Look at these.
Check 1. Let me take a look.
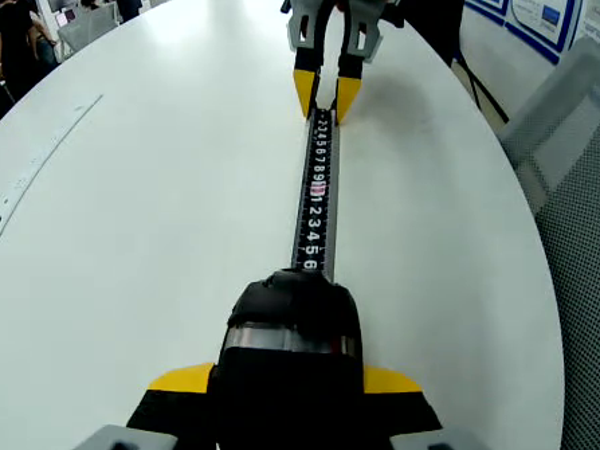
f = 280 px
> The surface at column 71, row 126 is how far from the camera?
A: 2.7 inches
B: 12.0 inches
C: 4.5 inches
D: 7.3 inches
B
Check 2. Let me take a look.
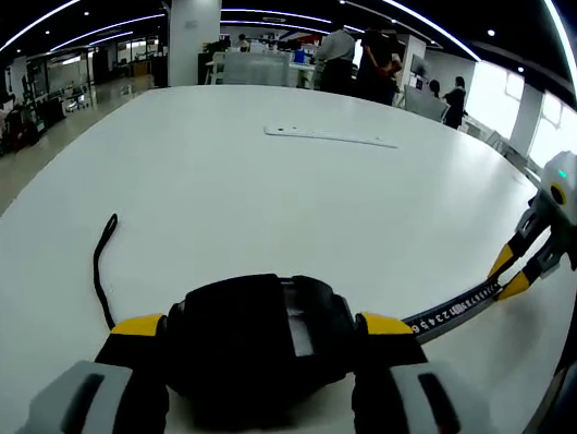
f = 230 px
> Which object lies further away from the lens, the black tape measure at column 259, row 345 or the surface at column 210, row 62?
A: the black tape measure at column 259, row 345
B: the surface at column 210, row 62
B
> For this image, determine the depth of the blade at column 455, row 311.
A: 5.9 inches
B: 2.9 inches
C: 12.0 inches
A
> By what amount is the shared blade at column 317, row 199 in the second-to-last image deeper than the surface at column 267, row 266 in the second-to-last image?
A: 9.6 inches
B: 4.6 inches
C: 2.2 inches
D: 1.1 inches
D
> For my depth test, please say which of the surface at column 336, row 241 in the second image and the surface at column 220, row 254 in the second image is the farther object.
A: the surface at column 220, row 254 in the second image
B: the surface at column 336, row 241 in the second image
B
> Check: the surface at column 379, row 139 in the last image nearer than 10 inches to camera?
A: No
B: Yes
A
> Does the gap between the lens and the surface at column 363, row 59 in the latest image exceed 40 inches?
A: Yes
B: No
A
